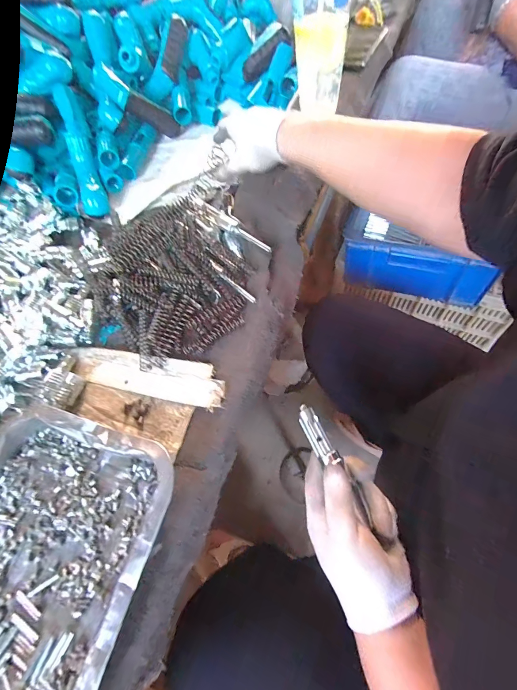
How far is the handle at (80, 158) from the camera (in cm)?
48.6
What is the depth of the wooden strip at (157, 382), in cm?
33.5
